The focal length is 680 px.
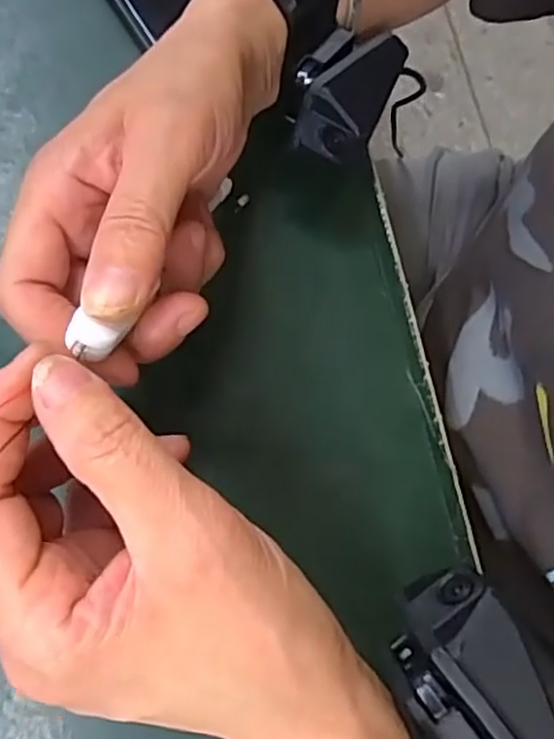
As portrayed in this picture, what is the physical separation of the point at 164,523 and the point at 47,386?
46mm

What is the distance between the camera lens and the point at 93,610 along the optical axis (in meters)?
0.166

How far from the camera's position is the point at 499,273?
0.353 meters

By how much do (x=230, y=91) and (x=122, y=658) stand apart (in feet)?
0.549

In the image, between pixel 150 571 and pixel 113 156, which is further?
pixel 113 156

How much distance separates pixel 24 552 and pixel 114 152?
121 millimetres

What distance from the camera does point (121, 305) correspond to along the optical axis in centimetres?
18.7

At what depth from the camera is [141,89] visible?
0.205 m

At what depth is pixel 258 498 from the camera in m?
0.281

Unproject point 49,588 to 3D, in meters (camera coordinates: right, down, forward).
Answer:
(-0.056, 0.052, 0.165)

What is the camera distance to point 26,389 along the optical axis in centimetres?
17.2

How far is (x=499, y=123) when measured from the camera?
1.216 meters

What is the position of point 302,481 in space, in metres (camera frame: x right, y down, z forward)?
(0.008, 0.044, 0.288)

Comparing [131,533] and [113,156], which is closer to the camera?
[131,533]

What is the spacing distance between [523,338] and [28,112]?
9.93 inches

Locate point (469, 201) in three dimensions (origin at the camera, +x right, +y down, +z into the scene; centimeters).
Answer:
(12.6, -11.6, 47.1)

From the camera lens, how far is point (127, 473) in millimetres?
165

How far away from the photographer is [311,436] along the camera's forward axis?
11.54 inches

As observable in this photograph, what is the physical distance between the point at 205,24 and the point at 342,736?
0.220 m

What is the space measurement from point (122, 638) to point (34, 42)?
0.903ft
